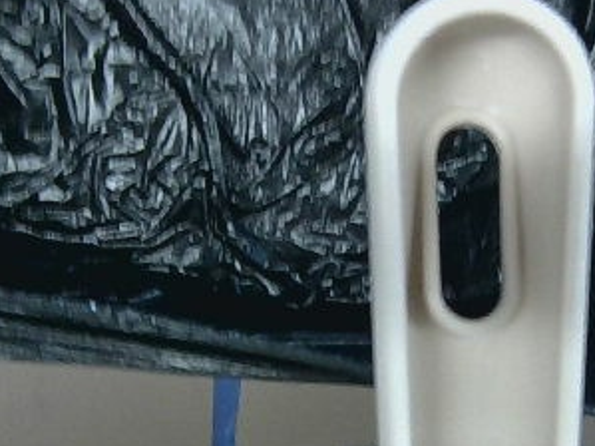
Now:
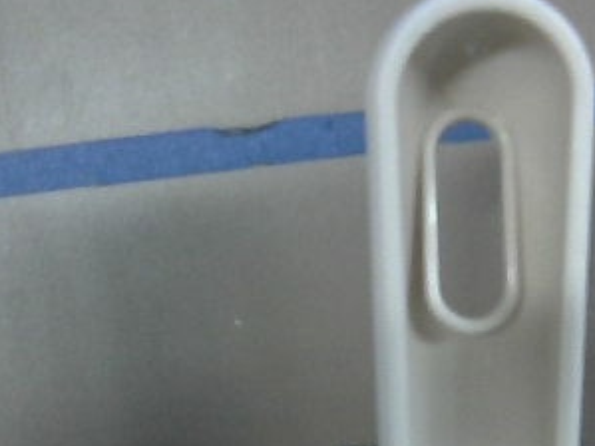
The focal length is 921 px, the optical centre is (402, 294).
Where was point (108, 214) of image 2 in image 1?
out of view
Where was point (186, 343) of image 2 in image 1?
out of view
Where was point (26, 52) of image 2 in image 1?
out of view
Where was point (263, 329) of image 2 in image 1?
out of view
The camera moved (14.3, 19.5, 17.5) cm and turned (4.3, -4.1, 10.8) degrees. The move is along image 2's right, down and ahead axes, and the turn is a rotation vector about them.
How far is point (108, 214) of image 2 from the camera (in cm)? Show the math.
In image 1: out of view, so can't triangulate
Depth: about 20.9 cm
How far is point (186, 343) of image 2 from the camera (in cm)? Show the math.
In image 1: out of view, so can't triangulate
Depth: about 21.0 cm
